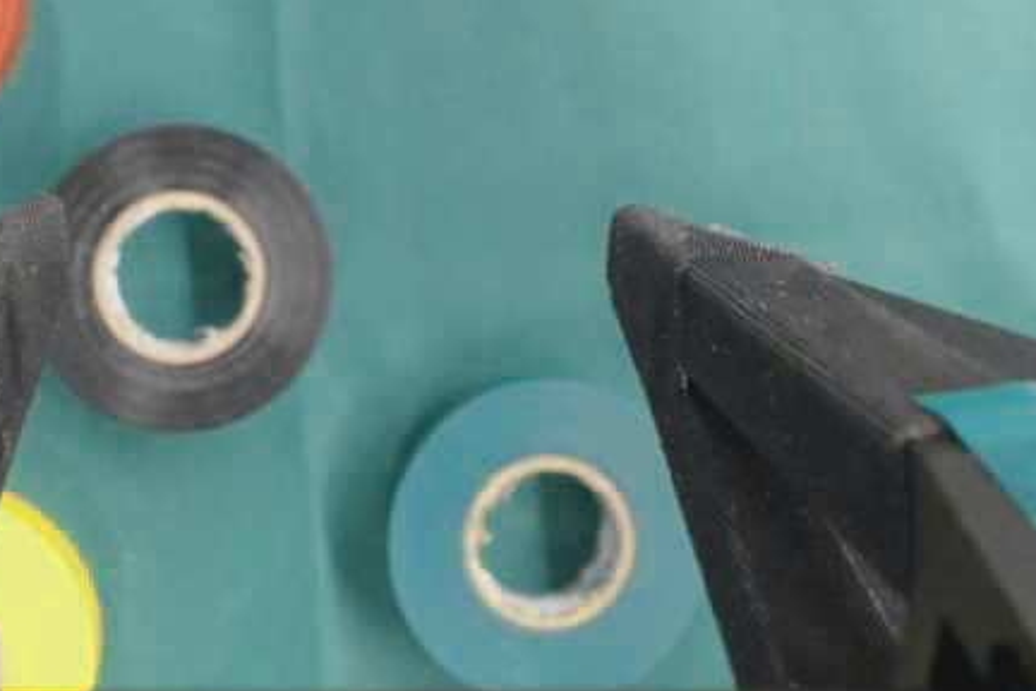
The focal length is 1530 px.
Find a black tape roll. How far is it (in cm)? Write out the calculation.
Location: (152, 382)
Edge pixels: (191, 428), (196, 128)
Size in pixels = √((196 − 191)² + (428 − 128)²) = 300 px
Actual size ≈ 6.6 cm
Distance from the camera = focal length × actual size ÷ size in pixels = 1530 × 6.6 ÷ 300 = 33.7 cm
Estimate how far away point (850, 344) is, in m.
0.114
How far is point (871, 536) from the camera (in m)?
0.108
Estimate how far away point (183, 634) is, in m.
0.353
